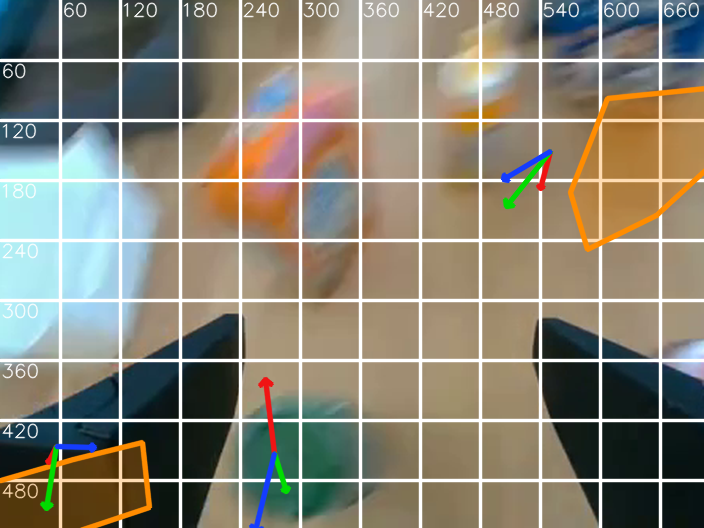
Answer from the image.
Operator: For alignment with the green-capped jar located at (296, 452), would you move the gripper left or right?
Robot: left
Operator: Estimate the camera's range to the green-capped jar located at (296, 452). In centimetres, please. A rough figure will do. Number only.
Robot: 19
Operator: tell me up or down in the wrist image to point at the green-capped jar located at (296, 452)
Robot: down
